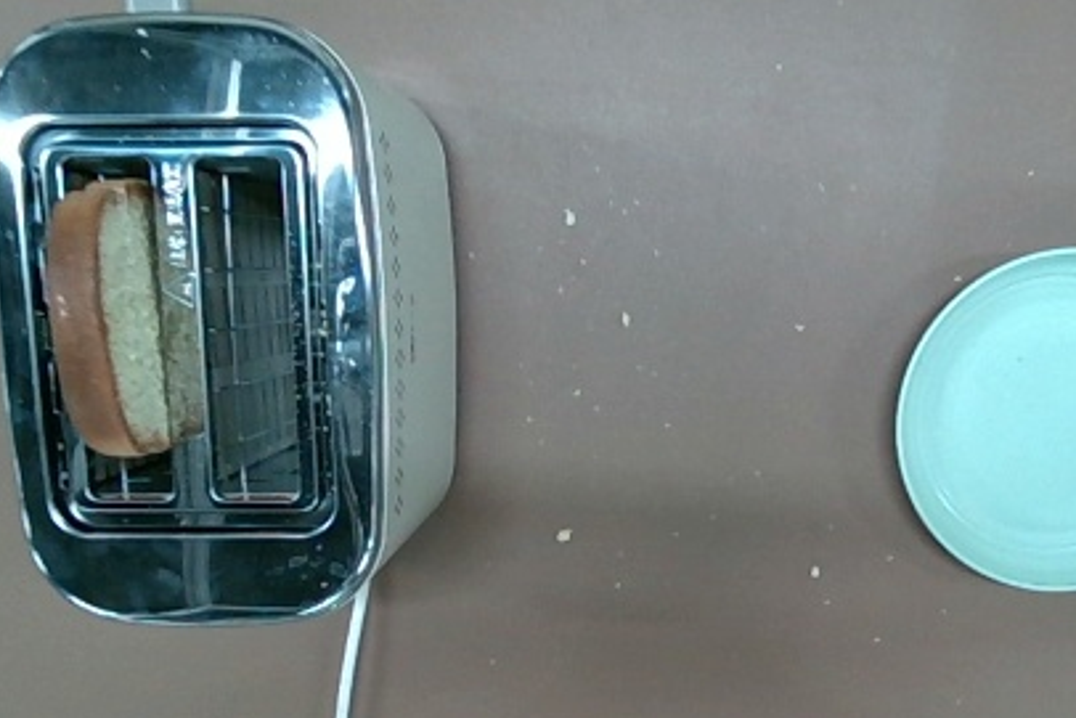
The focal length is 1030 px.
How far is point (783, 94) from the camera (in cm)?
57.4
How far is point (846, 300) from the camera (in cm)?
59.2
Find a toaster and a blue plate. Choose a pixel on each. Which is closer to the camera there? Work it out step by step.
Toaster: pixel (295, 176), depth ≈ 40.0 cm
Blue plate: pixel (1066, 435), depth ≈ 59.9 cm
Comparison: 40.0 < 59.9
Closer: toaster
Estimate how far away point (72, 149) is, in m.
0.397
